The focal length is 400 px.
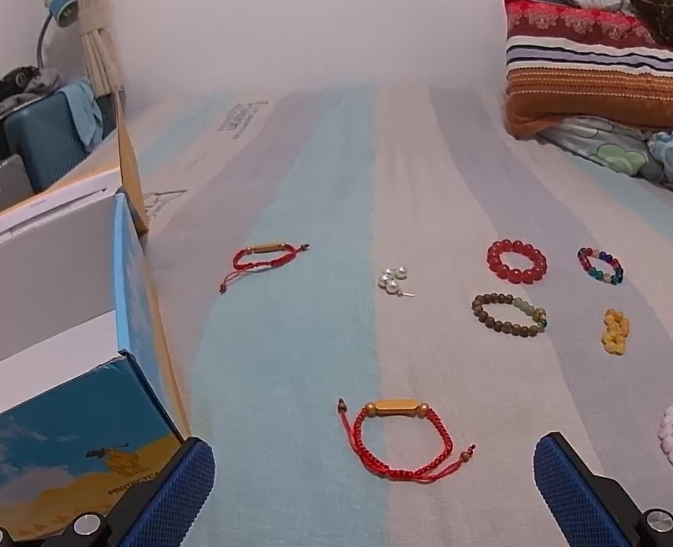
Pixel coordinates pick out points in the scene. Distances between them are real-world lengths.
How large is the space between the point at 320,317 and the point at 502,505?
21.1 cm

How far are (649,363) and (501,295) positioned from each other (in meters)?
0.16

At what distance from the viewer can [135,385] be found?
16.9 centimetres

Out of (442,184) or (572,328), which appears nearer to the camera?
(572,328)

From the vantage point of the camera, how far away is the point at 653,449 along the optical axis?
200mm

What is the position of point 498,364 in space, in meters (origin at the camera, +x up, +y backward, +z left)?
(-0.068, -0.283, -0.125)

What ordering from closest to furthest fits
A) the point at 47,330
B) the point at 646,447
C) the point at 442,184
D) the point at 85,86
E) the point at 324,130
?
the point at 646,447
the point at 47,330
the point at 442,184
the point at 324,130
the point at 85,86

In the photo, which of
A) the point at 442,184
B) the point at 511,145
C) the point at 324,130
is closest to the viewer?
the point at 442,184

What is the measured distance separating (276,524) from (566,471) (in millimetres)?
179

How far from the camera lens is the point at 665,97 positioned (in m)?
0.57

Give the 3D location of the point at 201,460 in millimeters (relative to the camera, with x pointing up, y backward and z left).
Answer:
(-52, -100, 40)

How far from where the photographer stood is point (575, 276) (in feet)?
1.24

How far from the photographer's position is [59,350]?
1.074ft

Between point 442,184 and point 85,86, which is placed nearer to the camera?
point 442,184

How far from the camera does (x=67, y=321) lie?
35.0 centimetres

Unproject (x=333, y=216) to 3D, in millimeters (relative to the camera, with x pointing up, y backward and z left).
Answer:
(75, -514, 4)

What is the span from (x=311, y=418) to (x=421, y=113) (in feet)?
3.02

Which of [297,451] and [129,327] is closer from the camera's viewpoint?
[129,327]

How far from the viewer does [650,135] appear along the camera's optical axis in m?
0.66

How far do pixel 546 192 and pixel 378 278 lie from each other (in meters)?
0.39

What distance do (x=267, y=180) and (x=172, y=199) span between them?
0.546 ft

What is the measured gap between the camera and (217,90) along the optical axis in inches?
48.37

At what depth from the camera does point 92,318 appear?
0.36 metres
